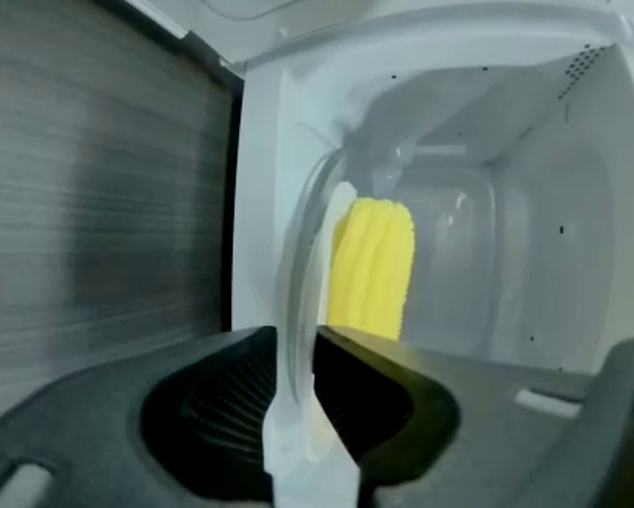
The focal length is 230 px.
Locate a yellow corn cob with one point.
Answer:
[369,266]

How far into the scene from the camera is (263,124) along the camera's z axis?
0.351 feet

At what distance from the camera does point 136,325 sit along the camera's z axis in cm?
9.1

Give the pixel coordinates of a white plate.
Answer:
[303,283]

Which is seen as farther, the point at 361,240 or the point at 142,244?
the point at 361,240

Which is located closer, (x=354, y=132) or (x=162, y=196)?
(x=162, y=196)

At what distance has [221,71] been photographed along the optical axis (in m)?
0.105

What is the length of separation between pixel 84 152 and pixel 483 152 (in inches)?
13.69

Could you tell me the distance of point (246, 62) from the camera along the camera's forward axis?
100 millimetres

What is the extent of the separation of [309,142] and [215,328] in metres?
0.129

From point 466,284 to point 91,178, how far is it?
1.267 feet

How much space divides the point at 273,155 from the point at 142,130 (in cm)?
6.4

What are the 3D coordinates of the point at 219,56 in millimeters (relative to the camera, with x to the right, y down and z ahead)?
(-52, -107, 93)

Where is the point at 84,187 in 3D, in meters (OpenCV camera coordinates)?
(-0.090, -0.023, 0.063)

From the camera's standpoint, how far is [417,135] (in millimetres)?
231

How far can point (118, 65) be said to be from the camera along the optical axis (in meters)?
0.059

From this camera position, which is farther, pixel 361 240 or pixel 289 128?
pixel 361 240

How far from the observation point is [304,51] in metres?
0.093

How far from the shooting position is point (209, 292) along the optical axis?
129mm
